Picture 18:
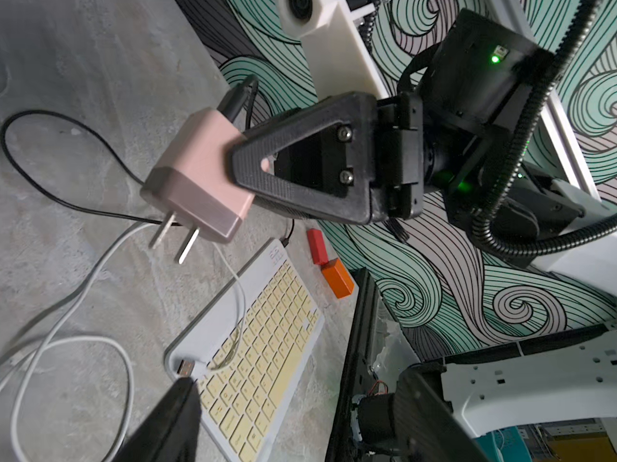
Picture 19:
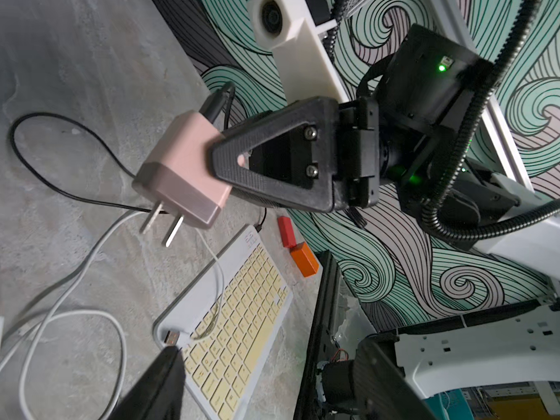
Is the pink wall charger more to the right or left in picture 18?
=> Left.
